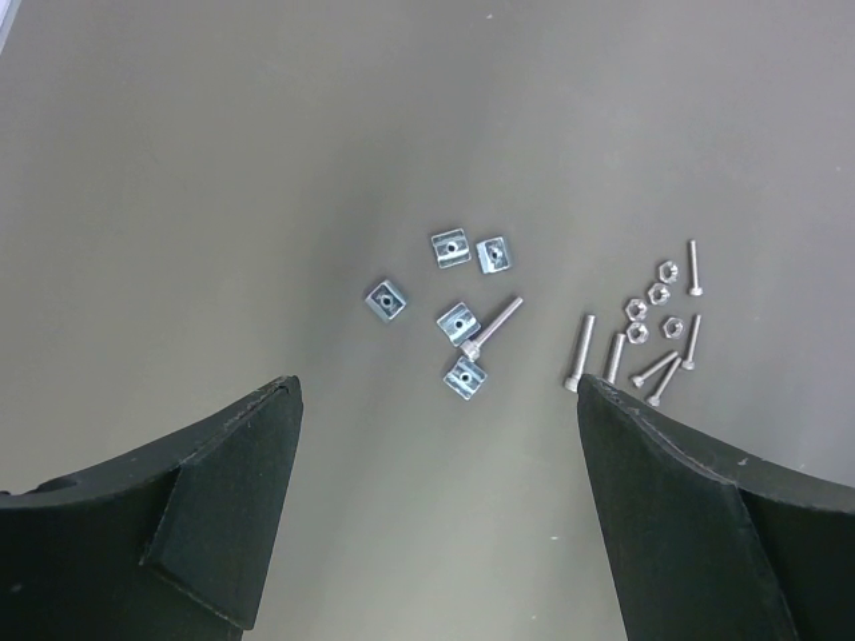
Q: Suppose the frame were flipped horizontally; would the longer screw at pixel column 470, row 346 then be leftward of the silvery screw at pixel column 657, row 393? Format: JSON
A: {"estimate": "no"}
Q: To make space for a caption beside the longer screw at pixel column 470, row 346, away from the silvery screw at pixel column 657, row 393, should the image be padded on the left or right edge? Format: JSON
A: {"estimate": "left"}
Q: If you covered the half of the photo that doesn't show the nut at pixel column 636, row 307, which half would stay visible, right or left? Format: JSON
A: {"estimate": "right"}
